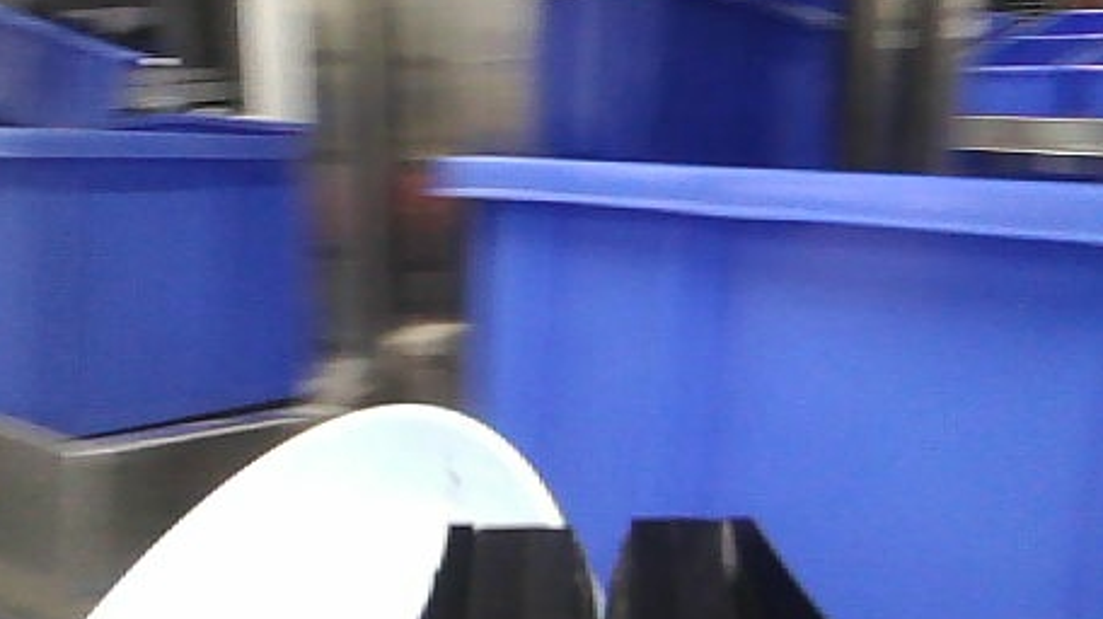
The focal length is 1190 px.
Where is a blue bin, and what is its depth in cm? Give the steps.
Location: (73, 281)
Endpoints: (60, 431), (67, 131)
Span in pixels = √((67 − 60)² + (431 − 131)²) = 300 px
True span ≈ 15.1 cm
Depth = focal length × true span ÷ span in pixels = 1190 × 15.1 ÷ 300 = 59.9 cm
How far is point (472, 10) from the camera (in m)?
0.556
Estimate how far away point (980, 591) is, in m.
0.358
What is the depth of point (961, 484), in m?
0.358
